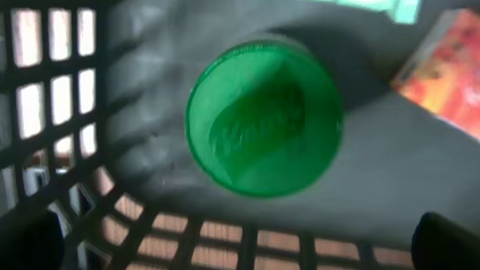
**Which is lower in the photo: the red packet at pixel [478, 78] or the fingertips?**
the fingertips

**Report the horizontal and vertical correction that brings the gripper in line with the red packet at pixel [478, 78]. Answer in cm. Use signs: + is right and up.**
(12.6, 0.0)

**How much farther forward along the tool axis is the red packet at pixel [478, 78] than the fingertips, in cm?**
10.4

